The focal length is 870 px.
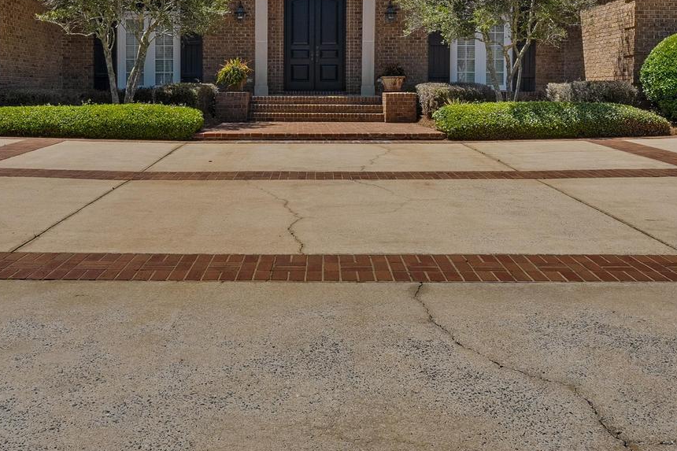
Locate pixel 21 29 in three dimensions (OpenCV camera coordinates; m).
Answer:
(-6.91, -4.28, 18.41)

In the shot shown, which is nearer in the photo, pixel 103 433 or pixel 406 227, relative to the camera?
pixel 103 433

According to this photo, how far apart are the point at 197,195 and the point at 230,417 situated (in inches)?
212

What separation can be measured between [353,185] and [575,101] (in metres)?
8.45

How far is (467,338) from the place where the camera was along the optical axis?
4.06 metres

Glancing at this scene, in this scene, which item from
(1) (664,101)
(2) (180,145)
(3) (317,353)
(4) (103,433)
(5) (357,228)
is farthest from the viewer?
(1) (664,101)

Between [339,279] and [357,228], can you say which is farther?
[357,228]

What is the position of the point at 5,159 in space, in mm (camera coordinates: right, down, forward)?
(-4283, -857, 10951)

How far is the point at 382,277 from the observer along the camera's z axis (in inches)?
205

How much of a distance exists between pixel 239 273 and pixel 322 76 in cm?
1538

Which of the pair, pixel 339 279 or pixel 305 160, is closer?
pixel 339 279

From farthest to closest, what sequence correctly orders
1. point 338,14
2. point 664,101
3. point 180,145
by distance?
point 338,14 > point 664,101 > point 180,145

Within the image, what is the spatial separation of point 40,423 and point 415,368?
1.49 metres

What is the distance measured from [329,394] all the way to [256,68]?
674 inches

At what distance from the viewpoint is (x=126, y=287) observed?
4.92 m

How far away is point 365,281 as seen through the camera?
16.8 feet

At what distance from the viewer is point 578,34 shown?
70.3 feet

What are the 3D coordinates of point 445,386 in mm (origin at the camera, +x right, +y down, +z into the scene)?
(411, 620, 3443)

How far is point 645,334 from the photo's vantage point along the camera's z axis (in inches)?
163

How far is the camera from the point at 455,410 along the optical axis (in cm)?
322

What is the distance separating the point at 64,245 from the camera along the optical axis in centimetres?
597

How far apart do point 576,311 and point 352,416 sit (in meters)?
1.81

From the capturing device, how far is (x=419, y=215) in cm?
730
